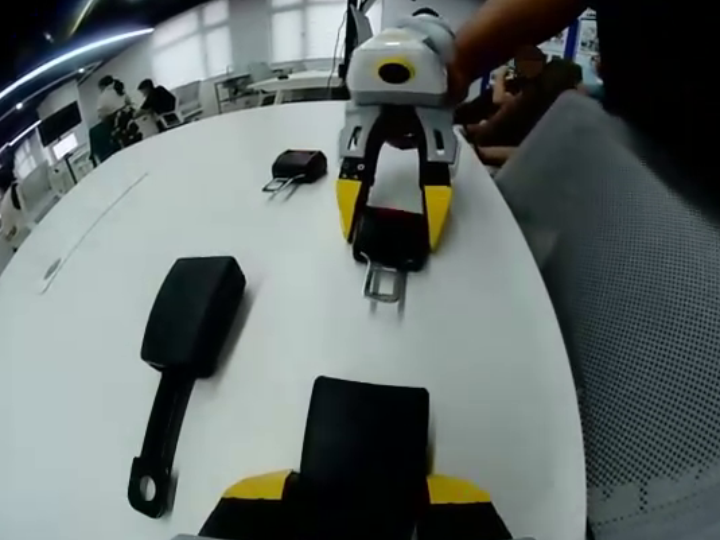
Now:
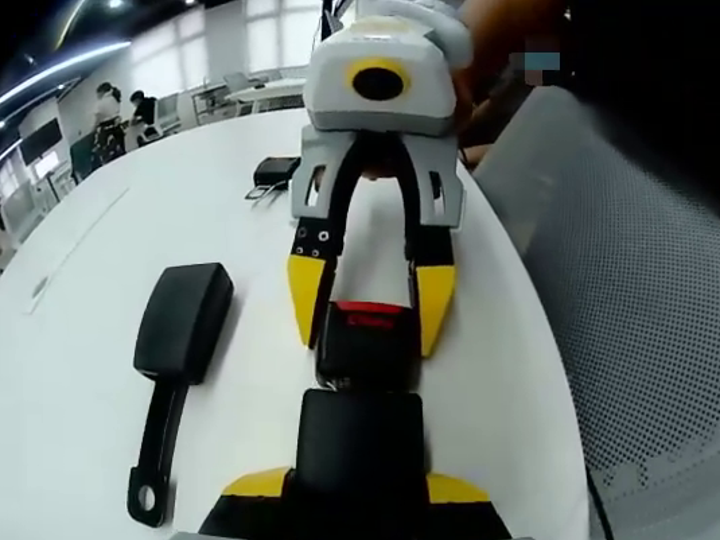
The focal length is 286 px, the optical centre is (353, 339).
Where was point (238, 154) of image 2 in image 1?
[257, 146]
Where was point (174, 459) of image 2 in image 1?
[177, 452]
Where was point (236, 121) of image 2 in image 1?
[257, 111]
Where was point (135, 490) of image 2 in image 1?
[136, 481]
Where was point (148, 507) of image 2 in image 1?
[149, 497]
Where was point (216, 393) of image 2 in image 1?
[223, 387]
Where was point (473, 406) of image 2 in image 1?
[481, 415]
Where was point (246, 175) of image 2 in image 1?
[266, 168]
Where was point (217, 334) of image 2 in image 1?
[227, 328]
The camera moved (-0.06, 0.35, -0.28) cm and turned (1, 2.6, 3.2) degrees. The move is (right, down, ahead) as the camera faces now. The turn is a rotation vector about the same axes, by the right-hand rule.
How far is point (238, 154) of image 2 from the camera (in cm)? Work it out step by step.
Same point in image 1: (257, 146)
Lens distortion: too large to triangulate
Depth by eye: about 34.7 cm
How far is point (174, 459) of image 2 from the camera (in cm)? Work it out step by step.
Same point in image 1: (177, 452)
Lens distortion: too large to triangulate
Depth by eye: about 12.1 cm
